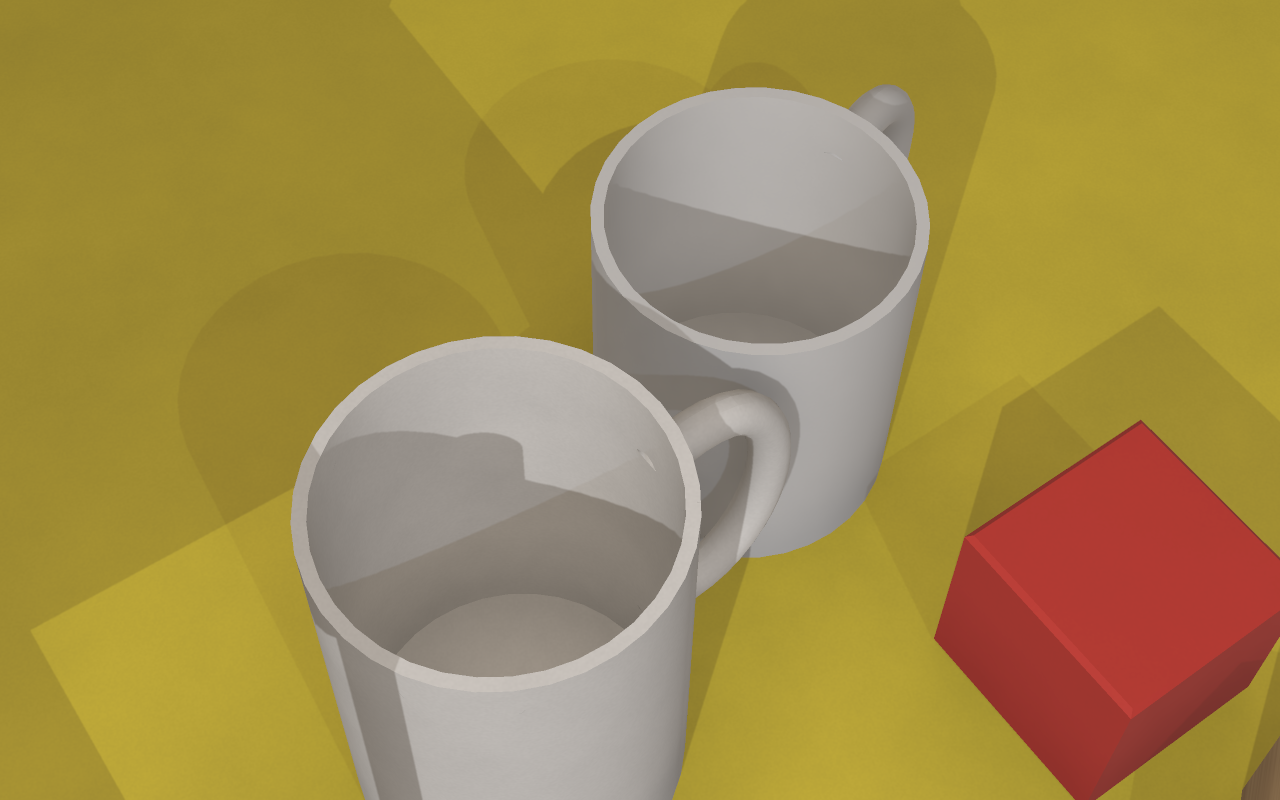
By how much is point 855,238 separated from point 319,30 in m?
0.199

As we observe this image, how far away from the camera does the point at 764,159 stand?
0.487m

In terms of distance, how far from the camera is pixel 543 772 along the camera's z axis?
39.6cm

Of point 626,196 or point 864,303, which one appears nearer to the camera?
point 626,196

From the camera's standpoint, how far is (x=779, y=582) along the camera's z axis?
0.501 meters

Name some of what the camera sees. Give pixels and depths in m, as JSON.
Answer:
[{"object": "block", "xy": [1112, 610], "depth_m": 0.436}]

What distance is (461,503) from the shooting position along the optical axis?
45.2 centimetres

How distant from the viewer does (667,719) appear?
420 mm

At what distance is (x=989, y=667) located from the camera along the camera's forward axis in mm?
472

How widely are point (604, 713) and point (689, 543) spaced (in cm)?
3.8

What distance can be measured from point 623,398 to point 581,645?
10.4 cm

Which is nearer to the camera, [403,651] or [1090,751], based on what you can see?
[1090,751]

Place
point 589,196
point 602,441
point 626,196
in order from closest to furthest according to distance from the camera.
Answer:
point 602,441
point 626,196
point 589,196

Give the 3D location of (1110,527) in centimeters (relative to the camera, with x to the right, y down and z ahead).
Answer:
(10.6, 2.9, 44.8)

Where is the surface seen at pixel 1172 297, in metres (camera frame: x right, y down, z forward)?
(0.148, -0.028, 0.551)

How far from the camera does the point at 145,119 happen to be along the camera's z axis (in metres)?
0.582

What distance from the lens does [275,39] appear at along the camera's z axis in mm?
600
